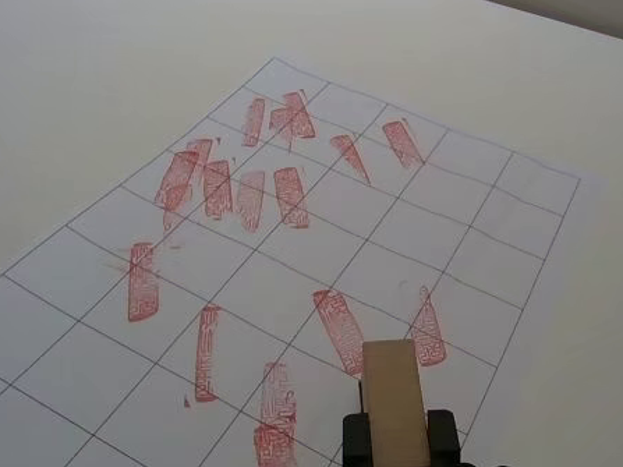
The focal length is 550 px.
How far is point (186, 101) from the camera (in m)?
0.288
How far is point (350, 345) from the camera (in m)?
0.222
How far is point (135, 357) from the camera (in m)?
0.215
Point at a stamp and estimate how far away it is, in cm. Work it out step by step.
Location: (395, 399)
Edge pixels: (368, 423), (426, 416)
Apparent size = sqrt((426 - 368)^2 + (423 - 416)^2) = 58 px
Actual size: about 1.7 cm
Distance from the camera = focal length * actual size / apparent size = 550 * 1.7 / 58 = 16.1 cm
